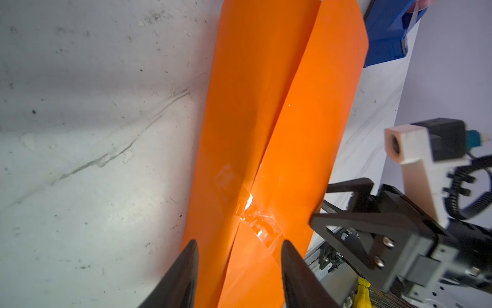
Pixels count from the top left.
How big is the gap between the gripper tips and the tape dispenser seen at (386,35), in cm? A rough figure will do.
approximately 36 centimeters

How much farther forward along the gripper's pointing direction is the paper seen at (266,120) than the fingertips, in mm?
approximately 53 millimeters

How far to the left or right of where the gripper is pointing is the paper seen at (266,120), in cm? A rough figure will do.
right by 2 centimeters

